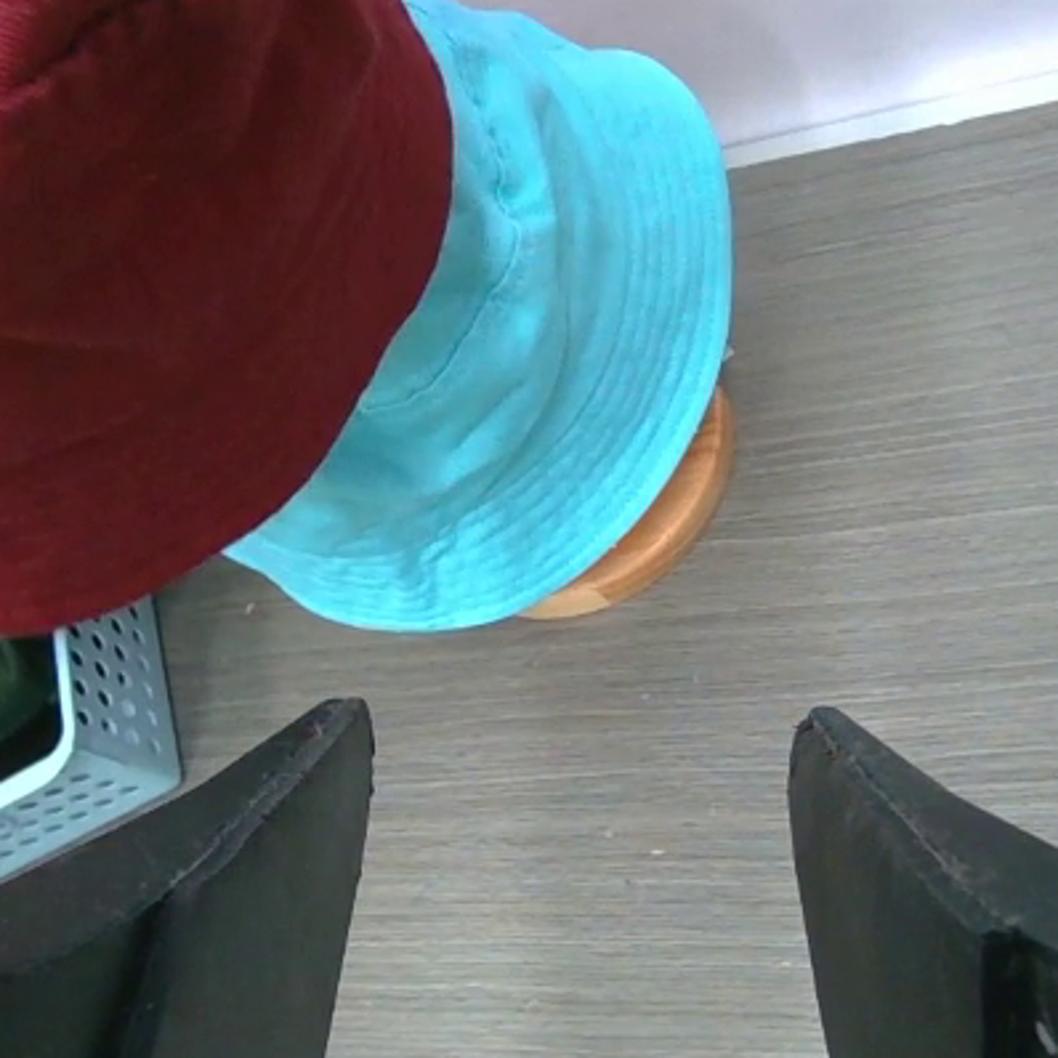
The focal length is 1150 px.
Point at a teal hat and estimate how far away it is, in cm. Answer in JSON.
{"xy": [495, 471], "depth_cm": 37.3}
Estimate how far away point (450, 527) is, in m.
0.397
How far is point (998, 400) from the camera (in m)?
0.468
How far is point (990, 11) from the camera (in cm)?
50.4
